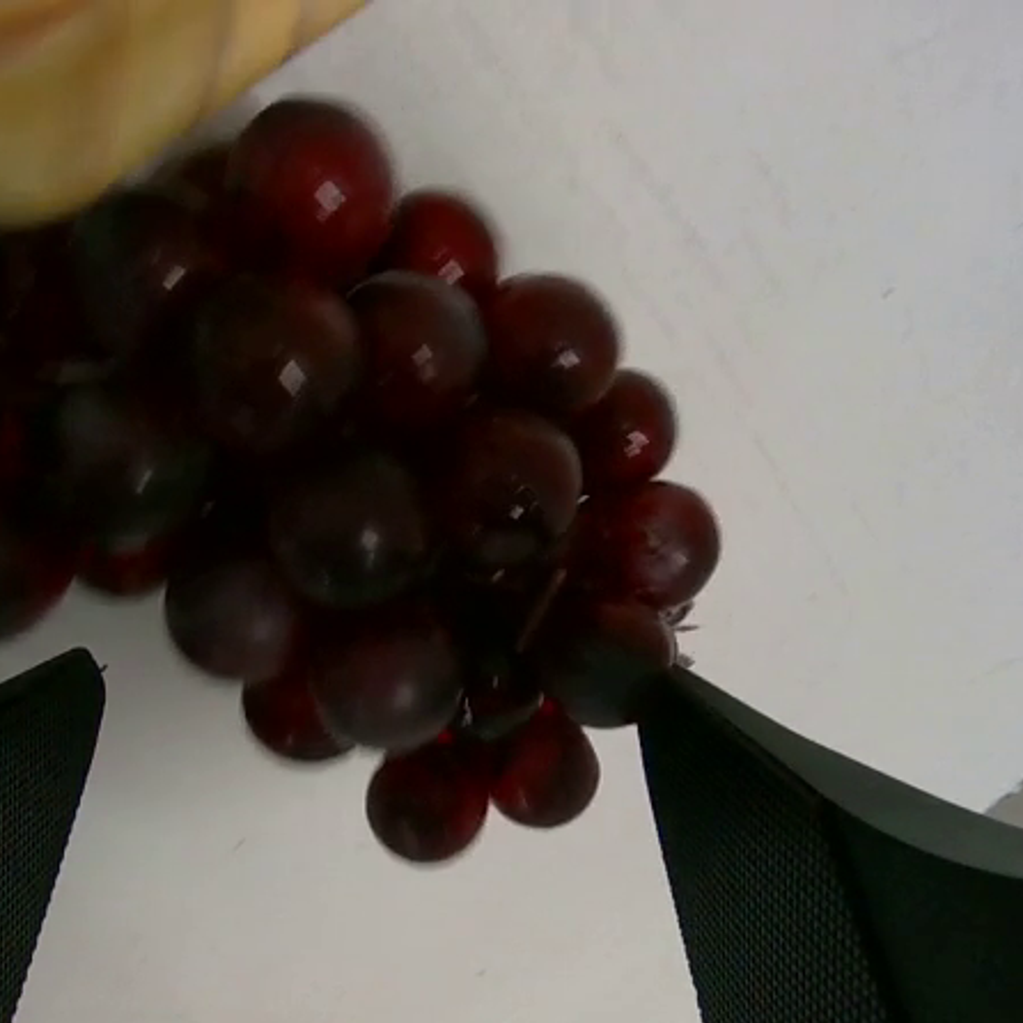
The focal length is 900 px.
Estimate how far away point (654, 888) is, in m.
0.344
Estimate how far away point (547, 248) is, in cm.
15.2
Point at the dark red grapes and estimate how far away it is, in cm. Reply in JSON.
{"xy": [333, 482], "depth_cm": 10.5}
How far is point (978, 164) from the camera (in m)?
0.179
